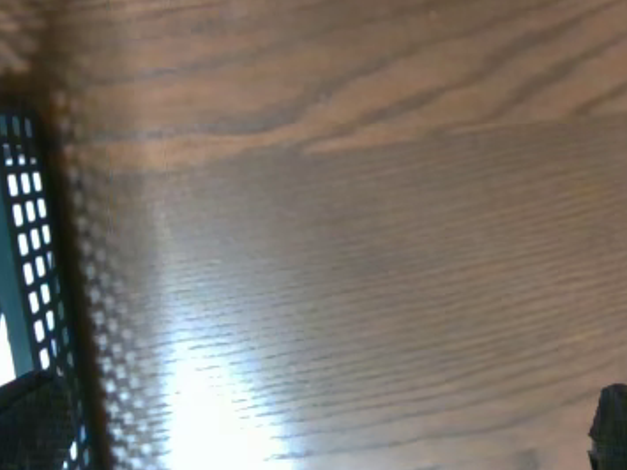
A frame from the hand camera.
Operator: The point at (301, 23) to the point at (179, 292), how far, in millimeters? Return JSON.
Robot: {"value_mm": 149}
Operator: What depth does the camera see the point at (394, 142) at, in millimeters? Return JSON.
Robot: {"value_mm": 293}
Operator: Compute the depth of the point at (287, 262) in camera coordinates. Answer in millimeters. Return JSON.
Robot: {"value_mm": 299}
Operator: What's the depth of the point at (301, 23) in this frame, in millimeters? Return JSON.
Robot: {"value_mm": 282}
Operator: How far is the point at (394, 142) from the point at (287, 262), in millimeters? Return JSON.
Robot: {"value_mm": 83}
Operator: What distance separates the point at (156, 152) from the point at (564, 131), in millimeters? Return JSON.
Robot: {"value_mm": 212}
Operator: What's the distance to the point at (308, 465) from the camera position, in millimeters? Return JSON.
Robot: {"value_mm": 316}
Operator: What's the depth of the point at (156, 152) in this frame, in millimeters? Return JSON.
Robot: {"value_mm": 287}
